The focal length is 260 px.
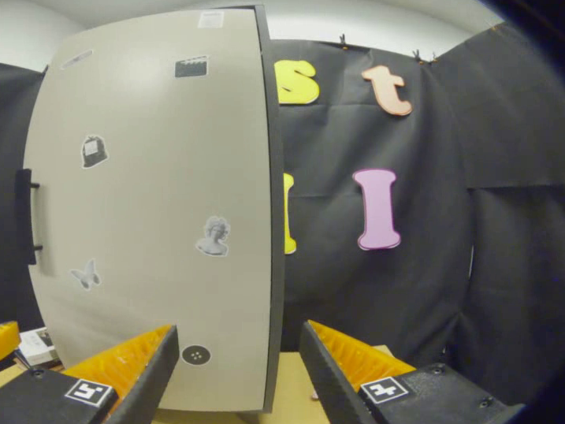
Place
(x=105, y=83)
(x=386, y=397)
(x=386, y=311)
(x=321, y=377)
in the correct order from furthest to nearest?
(x=386, y=311) → (x=105, y=83) → (x=321, y=377) → (x=386, y=397)

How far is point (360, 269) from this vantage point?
0.78 meters

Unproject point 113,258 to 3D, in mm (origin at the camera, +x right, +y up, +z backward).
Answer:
(-165, -50, -206)

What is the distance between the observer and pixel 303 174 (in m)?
0.82

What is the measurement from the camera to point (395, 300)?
763 mm

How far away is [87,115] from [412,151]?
36.08 inches

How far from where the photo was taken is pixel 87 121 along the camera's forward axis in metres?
0.20

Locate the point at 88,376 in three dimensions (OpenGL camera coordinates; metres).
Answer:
(-0.073, -0.074, -0.057)

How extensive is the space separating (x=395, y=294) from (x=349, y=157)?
1.774ft

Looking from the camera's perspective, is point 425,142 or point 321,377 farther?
point 425,142

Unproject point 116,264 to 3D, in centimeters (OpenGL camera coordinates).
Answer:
(-16.3, -5.8, -20.6)

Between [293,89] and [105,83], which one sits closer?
[105,83]

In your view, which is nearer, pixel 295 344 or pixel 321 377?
pixel 321 377

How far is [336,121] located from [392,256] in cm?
54.4

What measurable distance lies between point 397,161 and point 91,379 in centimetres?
92.8

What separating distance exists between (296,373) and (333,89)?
1050 mm

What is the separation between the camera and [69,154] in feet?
0.66

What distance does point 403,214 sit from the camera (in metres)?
0.79

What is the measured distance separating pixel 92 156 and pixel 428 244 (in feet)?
3.04

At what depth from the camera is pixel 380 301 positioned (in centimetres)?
76.6

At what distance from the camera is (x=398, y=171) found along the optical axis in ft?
2.62

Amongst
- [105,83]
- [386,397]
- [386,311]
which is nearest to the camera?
[386,397]

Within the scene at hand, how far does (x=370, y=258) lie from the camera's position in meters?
0.78
